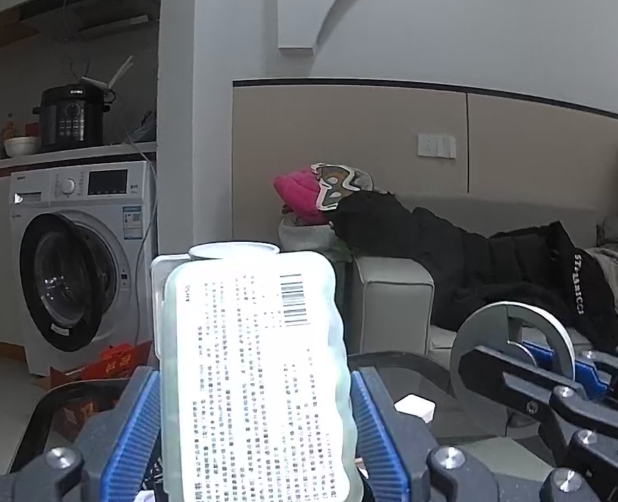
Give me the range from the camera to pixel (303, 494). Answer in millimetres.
91 mm.
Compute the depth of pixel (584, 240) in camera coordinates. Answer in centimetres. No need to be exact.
166 cm.
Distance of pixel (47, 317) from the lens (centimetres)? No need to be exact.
125 cm.
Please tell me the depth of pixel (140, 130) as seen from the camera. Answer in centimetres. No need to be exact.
128 cm.
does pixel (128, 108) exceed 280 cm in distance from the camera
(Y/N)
N.
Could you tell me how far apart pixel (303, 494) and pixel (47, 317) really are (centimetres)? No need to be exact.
149 cm.
